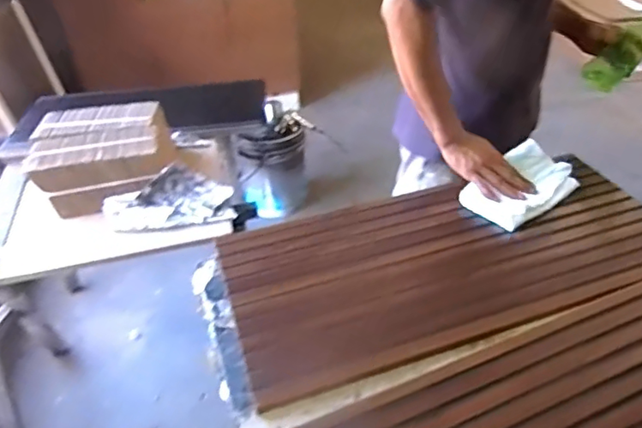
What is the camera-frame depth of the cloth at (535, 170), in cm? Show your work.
Opposite edges: (488, 220), (563, 162)
Actual span across the line of sight ≈ 18.0 cm
Span in the image = √((563 - 488)² + (220 - 162)²) = 95 px
Focal length ≈ 560 px
Distance = focal length × actual span / span in the image = 560 × 18.0 / 95 = 106.1 cm
